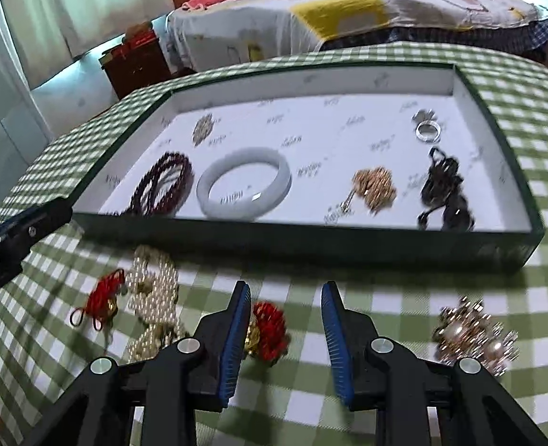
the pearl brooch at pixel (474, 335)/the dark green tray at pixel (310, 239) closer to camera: the pearl brooch
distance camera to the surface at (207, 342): 0.079 m
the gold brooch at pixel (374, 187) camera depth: 0.172 m
